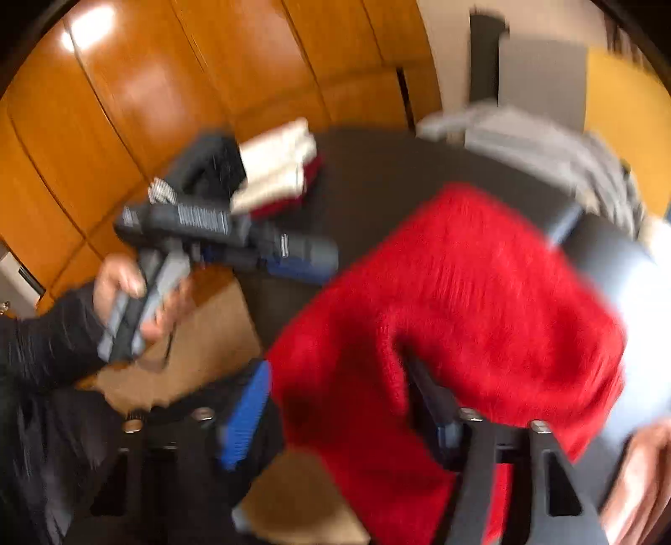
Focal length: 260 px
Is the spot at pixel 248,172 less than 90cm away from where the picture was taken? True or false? true
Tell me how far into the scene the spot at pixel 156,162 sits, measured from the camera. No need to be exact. Depth: 72cm.
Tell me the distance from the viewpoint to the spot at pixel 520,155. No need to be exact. Estimated at 49cm.
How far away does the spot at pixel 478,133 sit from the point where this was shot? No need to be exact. 60cm.
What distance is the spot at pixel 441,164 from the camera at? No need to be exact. About 42cm from the camera.
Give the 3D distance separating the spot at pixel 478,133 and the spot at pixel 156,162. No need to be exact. Looks like 114cm.
